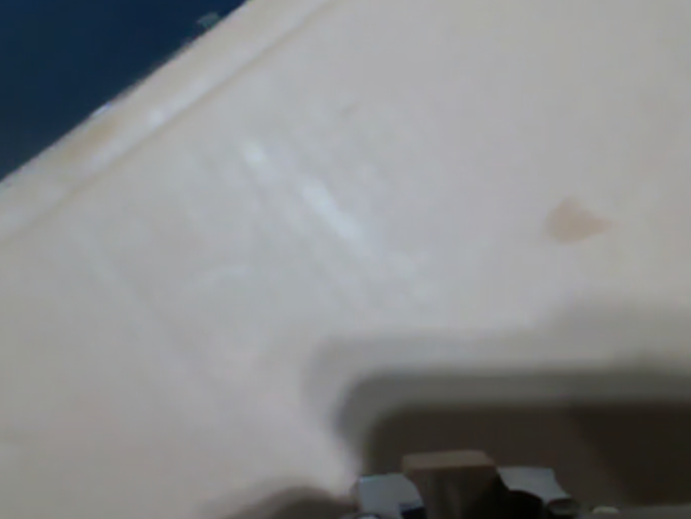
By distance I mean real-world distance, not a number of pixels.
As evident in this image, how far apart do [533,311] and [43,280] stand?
140 millimetres

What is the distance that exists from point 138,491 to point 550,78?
0.166 meters

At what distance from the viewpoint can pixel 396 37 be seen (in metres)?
0.264

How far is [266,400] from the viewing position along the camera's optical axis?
0.260 m

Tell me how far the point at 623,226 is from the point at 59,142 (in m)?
0.162

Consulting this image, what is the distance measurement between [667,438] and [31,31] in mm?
215

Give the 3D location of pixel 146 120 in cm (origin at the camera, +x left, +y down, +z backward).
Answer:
(5.7, -4.0, -26.2)

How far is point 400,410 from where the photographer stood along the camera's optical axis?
26.1 centimetres

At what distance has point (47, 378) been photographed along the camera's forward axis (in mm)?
259

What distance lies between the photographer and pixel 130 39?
26.3 cm

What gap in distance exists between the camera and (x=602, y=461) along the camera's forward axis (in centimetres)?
26.3

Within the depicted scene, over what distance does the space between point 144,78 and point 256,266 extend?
6.3 cm

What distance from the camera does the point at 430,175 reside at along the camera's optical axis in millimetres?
263

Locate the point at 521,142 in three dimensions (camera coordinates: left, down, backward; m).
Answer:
(-0.050, -0.033, -0.264)

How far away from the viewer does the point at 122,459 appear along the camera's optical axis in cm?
25.9

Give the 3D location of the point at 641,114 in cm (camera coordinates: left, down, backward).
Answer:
(-8.3, -4.1, -26.5)

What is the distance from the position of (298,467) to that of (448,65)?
0.122 meters

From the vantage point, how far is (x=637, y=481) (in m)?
0.263
